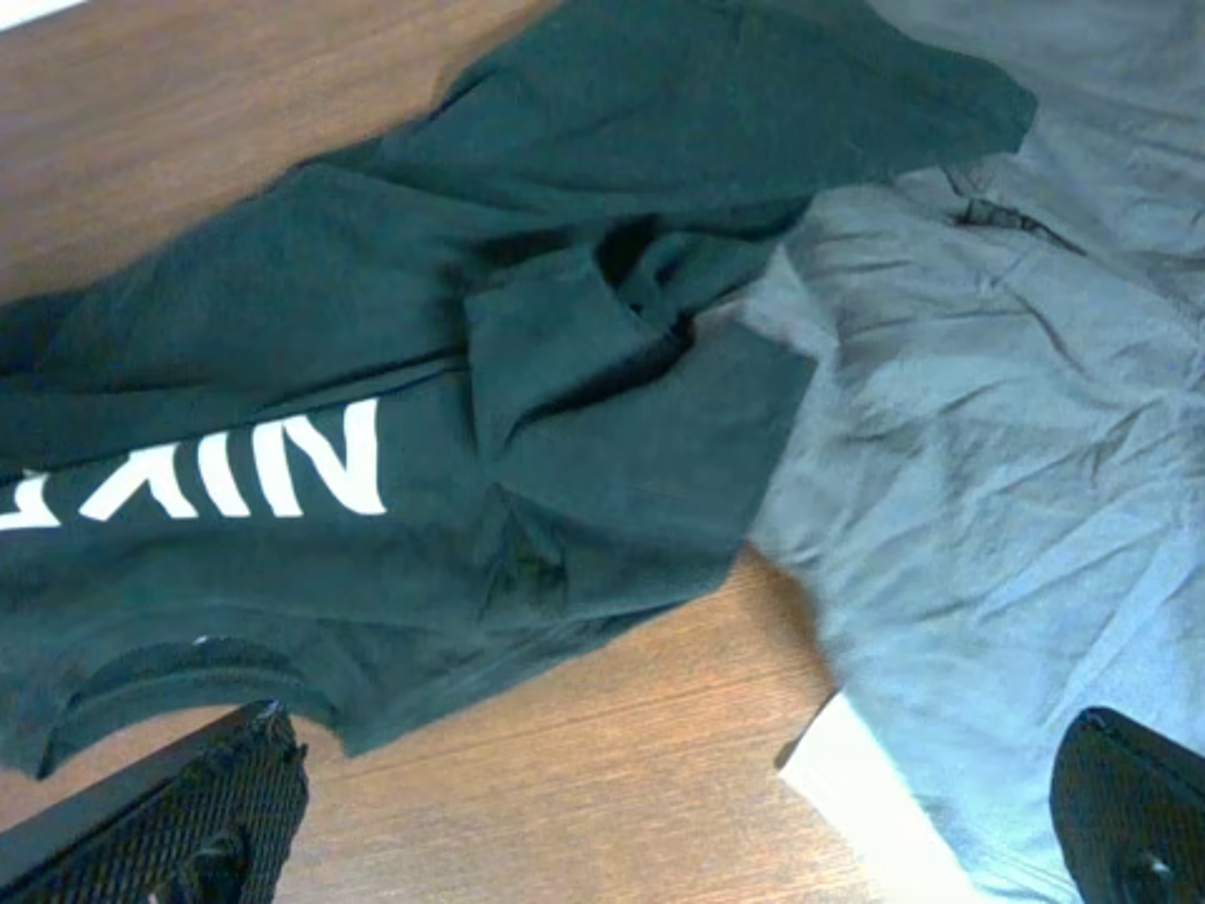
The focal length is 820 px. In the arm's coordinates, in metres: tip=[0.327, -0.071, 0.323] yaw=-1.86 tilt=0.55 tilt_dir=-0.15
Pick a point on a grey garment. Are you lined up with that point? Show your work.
Grey garment: at (1128, 503)
Going straight down, the gripper lands at: (737, 590)
Offset right in the image ≈ 0.181 m
Offset up in the image ≈ 0.043 m
Image right, in the arm's axes = (cos(yaw), sin(yaw)) = (cos(-1.86), sin(-1.86)) = (-0.285, -0.958)
Image up, in the arm's axes = (-sin(yaw), cos(yaw)) = (0.958, -0.285)
Move = offset right · image right + offset up · image up = 0.181 · (-0.285, -0.958) + 0.043 · (0.958, -0.285) = (-0.010, -0.186) m
New position = tip + move = (0.327, -0.071) + (-0.010, -0.186) = (0.317, -0.257) m
Length of the move = √((-0.010)² + (-0.186)²) = 0.186 m
Lined up (within 0.02 m)? 0.186 ≥ 0.02, so no
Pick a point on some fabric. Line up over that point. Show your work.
Fabric: at (320, 468)
Going straight down, the gripper lands at: (737, 590)
Offset right in the image ≈ -0.211 m
Offset up in the image ≈ 0.060 m
Image right, in the arm's axes = (cos(yaw), sin(yaw)) = (cos(-1.86), sin(-1.86)) = (-0.285, -0.958)
Image up, in the arm's axes = (-sin(yaw), cos(yaw)) = (0.958, -0.285)
Move = offset right · image right + offset up · image up = -0.211 · (-0.285, -0.958) + 0.060 · (0.958, -0.285) = (0.118, 0.185) m
New position = tip + move = (0.327, -0.071) + (0.118, 0.185) = (0.445, 0.114) m
Length of the move = √(0.118² + 0.185²) = 0.219 m
Lined up to begin with (within 0.02 m)? 0.219 ≥ 0.02, so no
